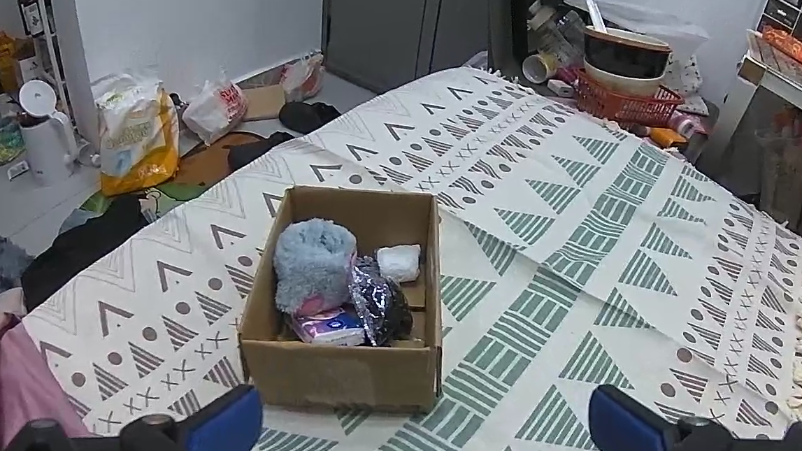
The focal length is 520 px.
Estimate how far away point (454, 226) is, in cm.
60.9
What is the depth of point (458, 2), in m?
1.418
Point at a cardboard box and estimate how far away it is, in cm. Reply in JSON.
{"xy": [399, 378], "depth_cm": 39.3}
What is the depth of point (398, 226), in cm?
53.3
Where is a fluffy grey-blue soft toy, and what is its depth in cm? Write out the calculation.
Location: (314, 252)
Opposite edges: (275, 266), (348, 266)
Span in the image = 348 − 275 = 73 px
True span ≈ 6.6 cm
Depth = focal length × true span / span in the image = 520 × 6.6 / 73 = 47.0 cm
